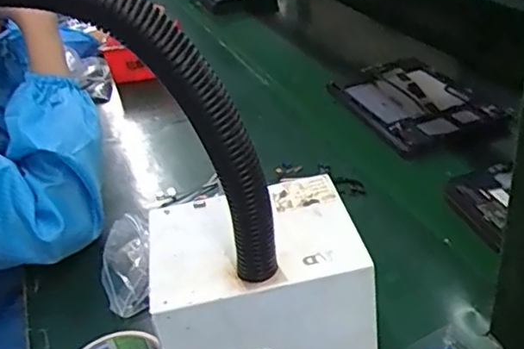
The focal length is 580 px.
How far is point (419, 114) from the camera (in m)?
0.812
